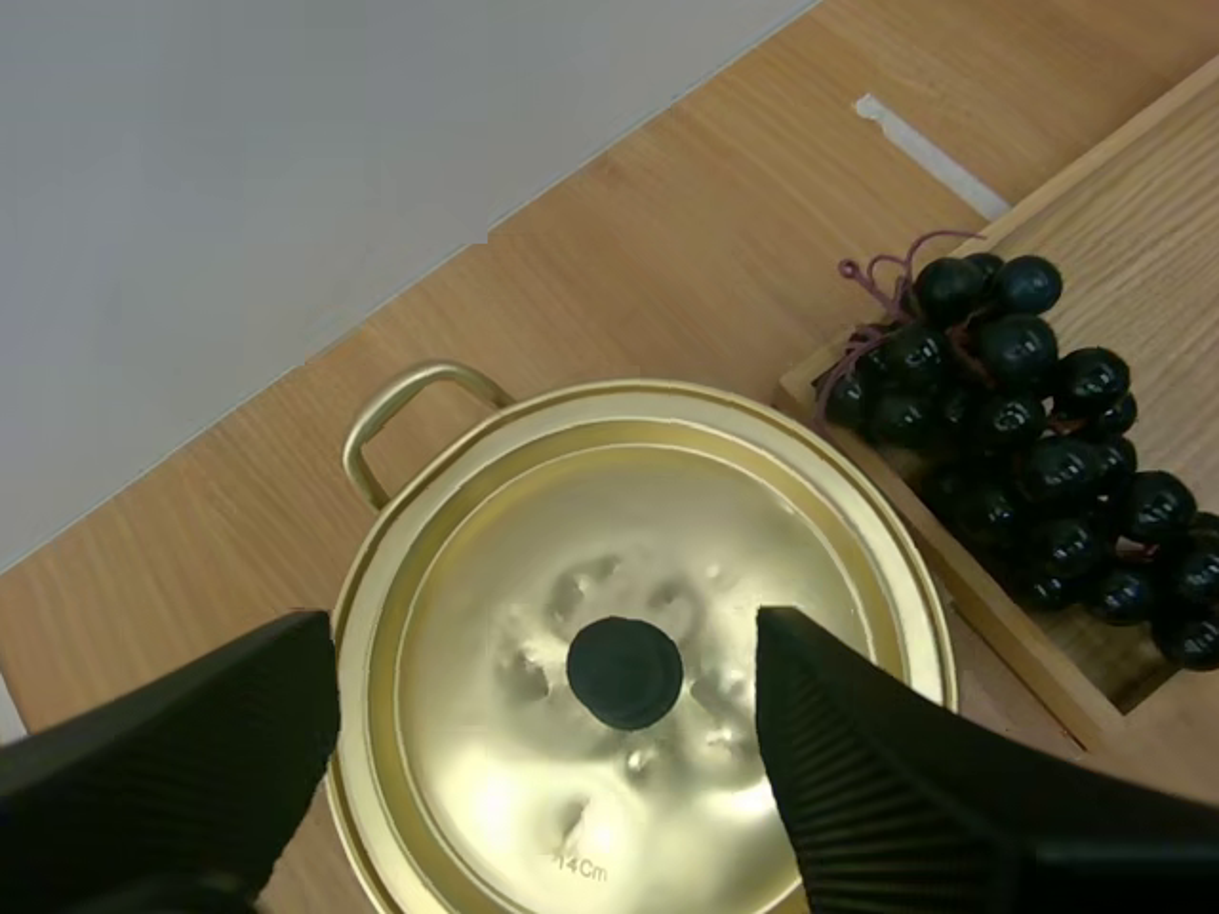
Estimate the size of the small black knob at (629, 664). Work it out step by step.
Real size ≈ 2.4 cm
Edge pixels: (587, 707), (661, 633)
Apparent size = √((661 − 587)² + (707 − 633)²) = 105 px
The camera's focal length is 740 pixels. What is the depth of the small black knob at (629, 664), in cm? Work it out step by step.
Distance = focal length × real size ÷ apparent size = 740 × 2.4 ÷ 105 = 16.9 cm
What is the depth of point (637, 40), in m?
0.343
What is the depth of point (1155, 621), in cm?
22.1
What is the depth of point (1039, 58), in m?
0.332
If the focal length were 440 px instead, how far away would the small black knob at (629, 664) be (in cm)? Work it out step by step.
Distance = focal length × real size ÷ apparent size = 440 × 2.4 ÷ 105 = 10.1 cm
